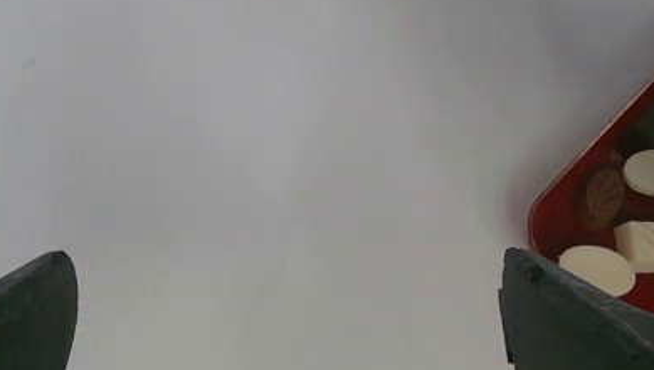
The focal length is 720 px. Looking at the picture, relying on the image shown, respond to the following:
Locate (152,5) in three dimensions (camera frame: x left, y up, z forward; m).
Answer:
(0.110, 0.112, 0.447)

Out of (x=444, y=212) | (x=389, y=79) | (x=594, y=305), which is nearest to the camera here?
(x=594, y=305)

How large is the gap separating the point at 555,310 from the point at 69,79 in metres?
0.368

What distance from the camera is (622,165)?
0.427 metres

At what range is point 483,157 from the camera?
432mm

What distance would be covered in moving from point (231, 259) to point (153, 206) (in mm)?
53

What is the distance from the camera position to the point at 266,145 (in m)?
0.419

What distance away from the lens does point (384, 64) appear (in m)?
0.448

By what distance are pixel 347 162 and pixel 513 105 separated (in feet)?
0.367

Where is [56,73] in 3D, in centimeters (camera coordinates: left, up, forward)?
(16.2, 6.7, 42.3)

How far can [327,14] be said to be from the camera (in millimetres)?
458

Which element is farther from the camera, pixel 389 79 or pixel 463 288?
pixel 389 79

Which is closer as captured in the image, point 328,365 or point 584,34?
point 328,365

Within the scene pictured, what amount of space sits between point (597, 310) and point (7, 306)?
90 mm

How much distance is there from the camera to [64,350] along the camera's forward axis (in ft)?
0.457

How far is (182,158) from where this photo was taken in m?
0.411

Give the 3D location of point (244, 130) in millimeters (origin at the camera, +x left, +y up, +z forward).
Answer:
(49, 32, 422)

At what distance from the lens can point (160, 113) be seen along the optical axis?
1.379 ft

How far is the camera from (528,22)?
0.472 meters

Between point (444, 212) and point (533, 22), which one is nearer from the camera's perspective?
point (444, 212)

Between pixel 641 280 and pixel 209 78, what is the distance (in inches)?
10.76

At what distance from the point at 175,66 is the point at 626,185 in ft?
0.900

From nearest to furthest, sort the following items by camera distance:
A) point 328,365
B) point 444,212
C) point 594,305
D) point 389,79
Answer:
point 594,305 → point 328,365 → point 444,212 → point 389,79
